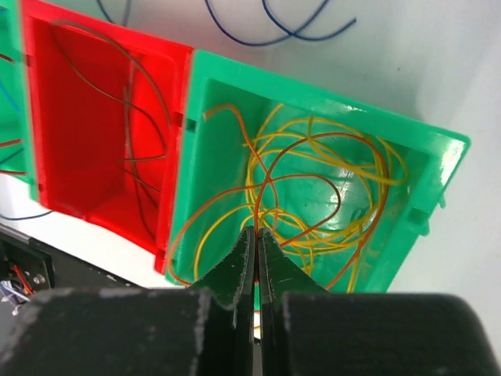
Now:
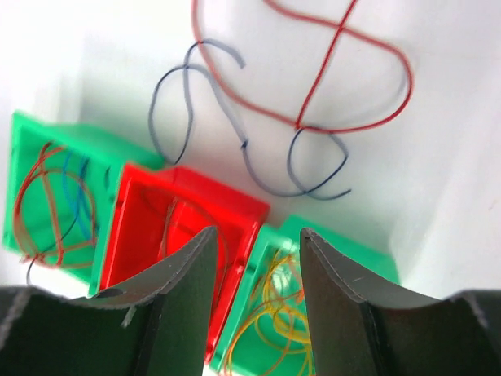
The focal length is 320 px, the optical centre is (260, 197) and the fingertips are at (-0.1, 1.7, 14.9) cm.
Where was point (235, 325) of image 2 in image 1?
[185, 215]
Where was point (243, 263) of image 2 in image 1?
[180, 121]
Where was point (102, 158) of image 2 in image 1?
out of view
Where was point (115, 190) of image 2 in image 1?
[18, 41]
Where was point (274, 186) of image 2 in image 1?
[248, 34]
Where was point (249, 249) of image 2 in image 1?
[184, 94]
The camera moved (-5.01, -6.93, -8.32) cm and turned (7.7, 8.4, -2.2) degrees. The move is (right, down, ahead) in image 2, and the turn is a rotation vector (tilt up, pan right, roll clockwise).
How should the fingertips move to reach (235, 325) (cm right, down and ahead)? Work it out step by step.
In image 1: (185, 215)
Lens distortion: small
Corrected for the turn = (185, 215) rotated by (-7.7, -8.4, 2.2) degrees = (130, 257)
Shift in x = 130 - 235 = -105 px
Pixels from centre = 130 - 260 = -130 px
Depth = (focal length × move right - pixels from centre × move ahead) / shift = (320 × (-5.01) - (-130) × (-8.32)) / (-105) = (-1603.2 - 1081.6) / (-105) = -2684.8 / (-105) = 25.6 cm
Right of the camera = (x - centre x) × depth / focal length = (235 - 260) × 25.6 / 320 = -2.0 cm
Down from the camera = (y - centre y) × depth / focal length = (325 - 197) × 25.6 / 320 = 10.2 cm
Offset = (right, down, depth) - fingertips = (-2.0, 10.2, 25.6) - (-0.1, 1.7, 14.9) = (-1.9, 8.5, 10.7) cm
Is that point where the fingertips would close? no
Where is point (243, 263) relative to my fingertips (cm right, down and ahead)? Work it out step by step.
In image 1: (180, 121)
Lens distortion: small
Corrected for the turn = (180, 121) rotated by (-7.7, -8.4, 2.2) degrees = (133, 159)
Shift in x = 133 - 243 = -110 px
Pixels from centre = 133 - 260 = -127 px
Depth = (focal length × move right - pixels from centre × move ahead) / shift = (320 × (-5.01) - (-127) × (-8.32)) / (-110) = (-1603.2 - 1056.64) / (-110) = -2659.84 / (-110) = 24.2 cm
Right of the camera = (x - centre x) × depth / focal length = (243 - 260) × 24.2 / 320 = -1.3 cm
Down from the camera = (y - centre y) × depth / focal length = (263 - 197) × 24.2 / 320 = 5.0 cm
Offset = (right, down, depth) - fingertips = (-1.3, 5.0, 24.2) - (-0.1, 1.7, 14.9) = (-1.2, 3.3, 9.3) cm
Is that point where the fingertips would close? no
